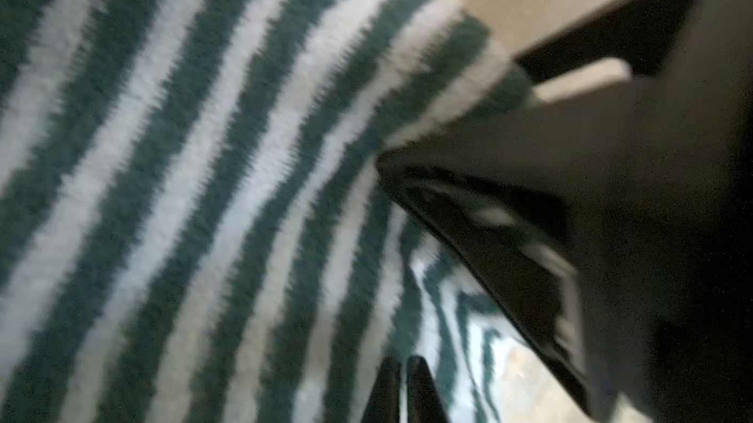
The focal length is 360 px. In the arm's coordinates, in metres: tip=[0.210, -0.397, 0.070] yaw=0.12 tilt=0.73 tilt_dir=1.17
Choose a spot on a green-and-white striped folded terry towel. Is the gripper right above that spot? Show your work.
Green-and-white striped folded terry towel: pixel (163, 147)
Where the gripper would land: (379, 351)
Offset right in the image ≈ -0.062 m
Offset up in the image ≈ 0.056 m
Image right, in the arm's axes = (cos(yaw), sin(yaw)) = (cos(0.12), sin(0.12)) = (0.993, 0.120)
Image up, in the arm's axes = (-sin(yaw), cos(yaw)) = (-0.120, 0.993)
Move = offset right · image right + offset up · image up = -0.062 · (0.993, 0.120) + 0.056 · (-0.120, 0.993) = (-0.068, 0.048) m
New position = tip + move = (0.210, -0.397) + (-0.068, 0.048) = (0.142, -0.349) m
Length of the move = √((-0.068)² + 0.048²) = 0.083 m
Lined up (within 0.02 m)? 0.083 ≥ 0.02, so no
